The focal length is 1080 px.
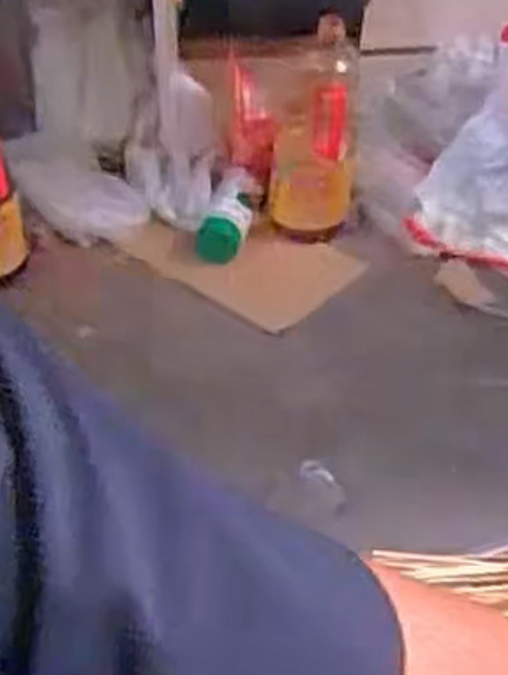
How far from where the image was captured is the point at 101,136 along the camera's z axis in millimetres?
1582

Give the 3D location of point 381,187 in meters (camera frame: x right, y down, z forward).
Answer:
(0.172, -0.199, 1.518)

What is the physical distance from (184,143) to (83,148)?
16.5 cm

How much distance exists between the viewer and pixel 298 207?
147.2cm

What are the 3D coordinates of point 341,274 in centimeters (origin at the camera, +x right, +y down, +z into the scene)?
(11.3, -8.0, 145.2)

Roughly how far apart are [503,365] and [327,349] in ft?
0.713

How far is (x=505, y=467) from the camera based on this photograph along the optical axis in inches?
50.41

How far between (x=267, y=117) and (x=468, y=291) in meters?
0.347

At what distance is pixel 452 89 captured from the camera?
1.488 metres

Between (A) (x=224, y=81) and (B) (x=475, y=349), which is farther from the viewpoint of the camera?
(A) (x=224, y=81)

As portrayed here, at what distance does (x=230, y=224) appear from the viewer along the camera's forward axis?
145.4cm

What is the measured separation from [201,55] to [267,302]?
0.346 meters

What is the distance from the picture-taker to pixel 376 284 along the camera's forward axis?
142.7 centimetres

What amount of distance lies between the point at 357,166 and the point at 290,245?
0.485ft

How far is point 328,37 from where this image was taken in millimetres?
1378

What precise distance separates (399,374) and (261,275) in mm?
246

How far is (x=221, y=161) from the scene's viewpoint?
152.9 cm

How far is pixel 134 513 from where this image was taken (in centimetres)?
24.0

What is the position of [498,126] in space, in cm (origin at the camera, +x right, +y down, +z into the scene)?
(30.9, -26.4, 144.5)

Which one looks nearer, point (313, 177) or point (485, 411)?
point (485, 411)
